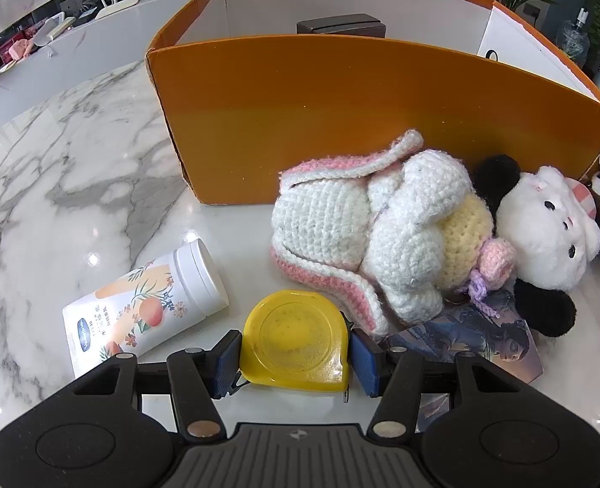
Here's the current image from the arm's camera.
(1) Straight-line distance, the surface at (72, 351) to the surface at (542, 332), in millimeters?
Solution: Roughly 277 mm in a straight line.
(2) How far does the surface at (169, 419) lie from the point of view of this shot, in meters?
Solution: 0.138 m.
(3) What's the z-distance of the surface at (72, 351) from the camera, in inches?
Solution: Roughly 6.0 in from the viewpoint.
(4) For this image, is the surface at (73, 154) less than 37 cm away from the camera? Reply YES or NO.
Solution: YES.
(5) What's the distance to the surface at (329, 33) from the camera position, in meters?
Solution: I'd estimate 0.201 m.
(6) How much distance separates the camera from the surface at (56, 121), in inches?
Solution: Its depth is about 11.1 in.
